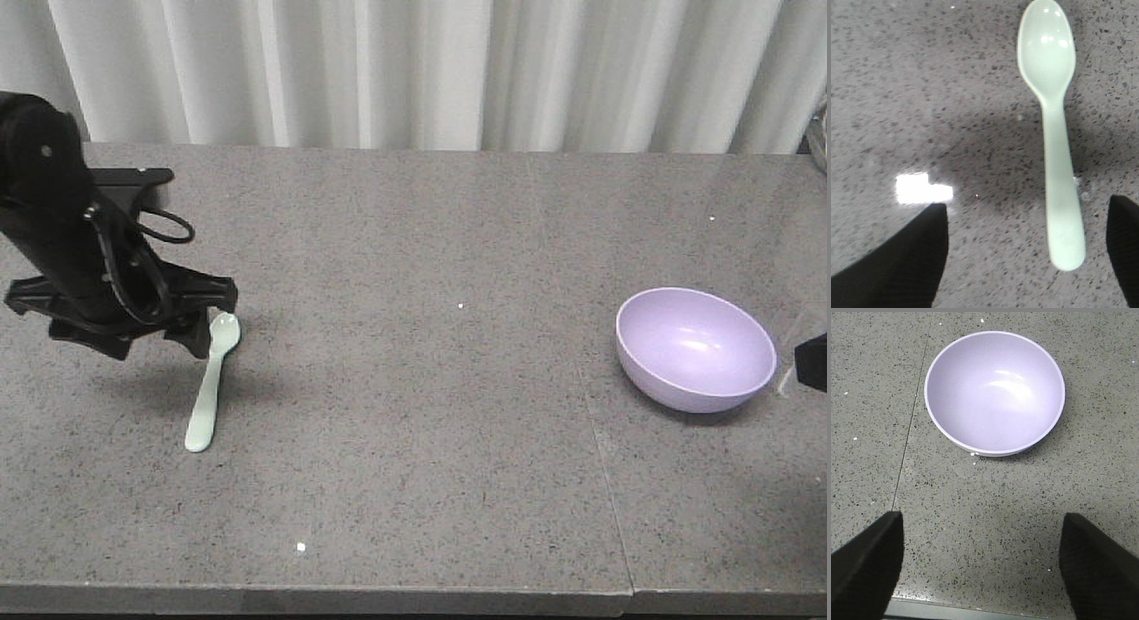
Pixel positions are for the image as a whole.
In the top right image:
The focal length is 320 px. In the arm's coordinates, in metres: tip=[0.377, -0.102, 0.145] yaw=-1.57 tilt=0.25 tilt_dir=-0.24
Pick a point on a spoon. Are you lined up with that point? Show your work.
Spoon: at (1054, 128)
Going straight down, the gripper lands at: (1017, 172)
Error right in the image ≈ 0.020 m
Error up in the image ≈ 0.028 m
Image right, in the arm's axes = (cos(yaw), sin(yaw)) = (cos(-1.57), sin(-1.57)) = (0.001, -1.000)
Image up, in the arm's axes = (-sin(yaw), cos(yaw)) = (1.000, 0.001)
Move = error right × image right + error up × image up = 0.020 × (0.001, -1.000) + 0.028 × (1.000, 0.001) = (0.028, -0.020) m
Goal = tip + move = (0.377, -0.102) + (0.028, -0.020) = (0.405, -0.122) m
Length of the move = √(0.028² + (-0.020)²) = 0.034 m
Lined up (within 0.02 m)? 0.034 ≥ 0.02, so no
